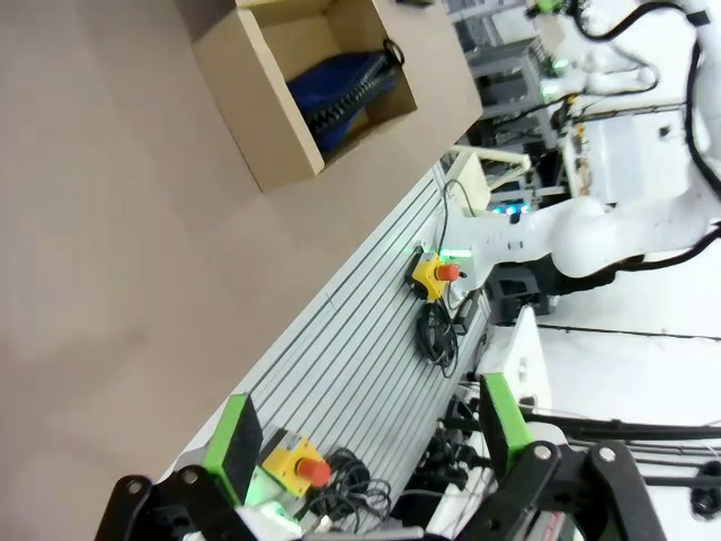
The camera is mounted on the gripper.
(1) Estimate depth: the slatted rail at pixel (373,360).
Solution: Roughly 798 millimeters
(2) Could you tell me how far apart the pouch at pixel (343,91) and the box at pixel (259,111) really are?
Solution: Roughly 88 millimeters
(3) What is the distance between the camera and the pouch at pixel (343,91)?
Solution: Roughly 388 millimeters
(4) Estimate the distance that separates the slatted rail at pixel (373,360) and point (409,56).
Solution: Roughly 583 millimeters
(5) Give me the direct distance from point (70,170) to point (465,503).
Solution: Roughly 1046 millimeters
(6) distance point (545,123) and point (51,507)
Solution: Roughly 2602 millimeters
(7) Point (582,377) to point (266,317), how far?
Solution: Roughly 2840 millimeters
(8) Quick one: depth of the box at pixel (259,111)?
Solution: Roughly 362 millimeters
